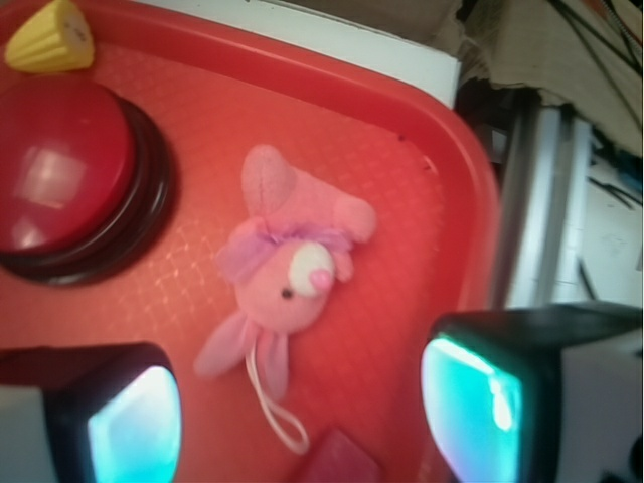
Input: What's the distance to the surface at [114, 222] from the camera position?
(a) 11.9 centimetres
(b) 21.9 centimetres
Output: a
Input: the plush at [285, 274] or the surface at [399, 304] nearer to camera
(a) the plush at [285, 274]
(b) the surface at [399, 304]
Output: a
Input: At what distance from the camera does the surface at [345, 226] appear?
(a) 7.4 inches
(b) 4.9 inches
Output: b
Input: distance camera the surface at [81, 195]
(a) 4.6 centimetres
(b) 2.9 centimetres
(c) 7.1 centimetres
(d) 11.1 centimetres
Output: d
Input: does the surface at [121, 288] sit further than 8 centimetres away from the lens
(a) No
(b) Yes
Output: b
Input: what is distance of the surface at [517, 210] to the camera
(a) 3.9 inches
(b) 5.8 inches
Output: b
